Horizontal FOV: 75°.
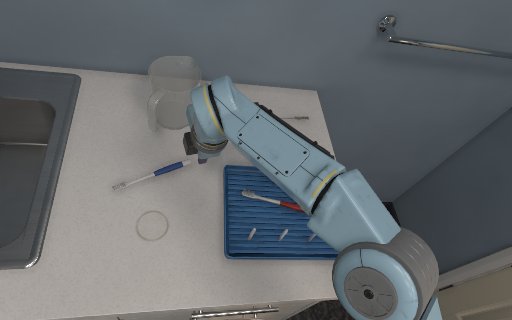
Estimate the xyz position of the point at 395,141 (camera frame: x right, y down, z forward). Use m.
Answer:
(0.576, -0.076, 1.391)

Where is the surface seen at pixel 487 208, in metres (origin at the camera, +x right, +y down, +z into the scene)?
(0.934, 0.196, 1.359)

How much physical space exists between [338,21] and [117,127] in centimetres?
62.3

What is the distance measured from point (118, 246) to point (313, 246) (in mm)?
420

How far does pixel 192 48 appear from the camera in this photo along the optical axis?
89.1 cm

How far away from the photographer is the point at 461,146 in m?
1.486

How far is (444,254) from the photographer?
61.45 inches

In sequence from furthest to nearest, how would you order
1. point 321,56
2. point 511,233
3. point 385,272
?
point 511,233
point 321,56
point 385,272

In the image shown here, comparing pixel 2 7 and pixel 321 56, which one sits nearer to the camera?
pixel 2 7

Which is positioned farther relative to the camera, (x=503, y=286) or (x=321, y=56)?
(x=503, y=286)

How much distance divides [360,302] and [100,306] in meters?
0.484

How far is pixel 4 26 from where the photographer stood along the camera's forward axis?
0.782m

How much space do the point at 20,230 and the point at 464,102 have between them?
1.435 m

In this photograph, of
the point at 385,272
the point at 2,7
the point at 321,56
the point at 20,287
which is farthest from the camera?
the point at 321,56

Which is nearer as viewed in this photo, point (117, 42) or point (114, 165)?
point (114, 165)

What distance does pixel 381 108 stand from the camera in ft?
3.924

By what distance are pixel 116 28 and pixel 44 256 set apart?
537 mm

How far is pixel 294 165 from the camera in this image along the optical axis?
424 millimetres

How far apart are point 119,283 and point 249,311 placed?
0.294 meters

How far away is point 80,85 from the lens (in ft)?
2.875

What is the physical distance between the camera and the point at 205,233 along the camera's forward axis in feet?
2.416

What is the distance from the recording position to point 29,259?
62.7 centimetres

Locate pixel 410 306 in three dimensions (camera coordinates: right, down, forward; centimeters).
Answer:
(15.4, 14.6, 33.5)
